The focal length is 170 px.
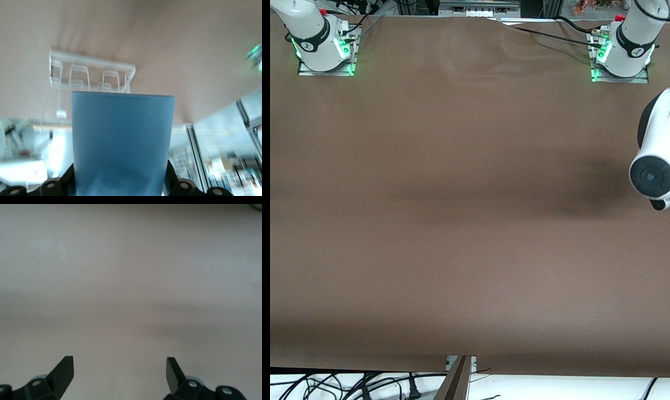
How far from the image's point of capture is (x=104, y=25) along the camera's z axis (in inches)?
14.48

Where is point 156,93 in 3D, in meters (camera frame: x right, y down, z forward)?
(0.098, -0.016, 0.645)

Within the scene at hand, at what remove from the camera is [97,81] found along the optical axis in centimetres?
53.5

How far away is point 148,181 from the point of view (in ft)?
0.408

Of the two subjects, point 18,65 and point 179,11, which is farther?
point 18,65

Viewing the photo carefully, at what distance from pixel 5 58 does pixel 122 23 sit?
30.0 cm

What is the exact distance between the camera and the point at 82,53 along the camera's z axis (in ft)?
1.413

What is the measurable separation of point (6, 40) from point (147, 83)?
396 millimetres

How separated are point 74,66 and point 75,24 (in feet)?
0.430

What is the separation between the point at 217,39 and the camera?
438 mm

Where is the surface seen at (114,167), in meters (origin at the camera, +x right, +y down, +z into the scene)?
(-0.012, 0.049, 0.119)

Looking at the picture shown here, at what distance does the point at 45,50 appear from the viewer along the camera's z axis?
0.407m

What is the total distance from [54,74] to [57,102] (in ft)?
0.535

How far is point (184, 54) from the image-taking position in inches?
18.67

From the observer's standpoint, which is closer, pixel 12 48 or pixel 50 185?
pixel 50 185

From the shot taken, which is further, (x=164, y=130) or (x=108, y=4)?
(x=108, y=4)

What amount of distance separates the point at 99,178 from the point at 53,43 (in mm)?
363

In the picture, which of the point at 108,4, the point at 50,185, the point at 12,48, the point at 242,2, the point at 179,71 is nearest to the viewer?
the point at 50,185

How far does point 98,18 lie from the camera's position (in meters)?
0.353

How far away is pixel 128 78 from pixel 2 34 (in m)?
0.325

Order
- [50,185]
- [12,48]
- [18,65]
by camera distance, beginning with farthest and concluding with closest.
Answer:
[18,65]
[12,48]
[50,185]

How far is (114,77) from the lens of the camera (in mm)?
527

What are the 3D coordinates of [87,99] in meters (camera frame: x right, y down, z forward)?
(-0.029, 0.001, 0.114)
